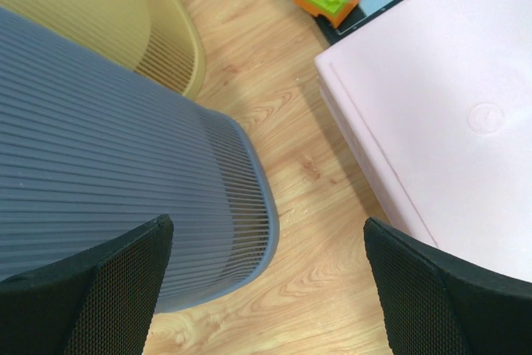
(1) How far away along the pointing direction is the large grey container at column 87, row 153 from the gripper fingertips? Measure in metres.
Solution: Approximately 0.043 m.
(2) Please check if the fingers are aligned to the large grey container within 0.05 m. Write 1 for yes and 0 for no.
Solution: 0
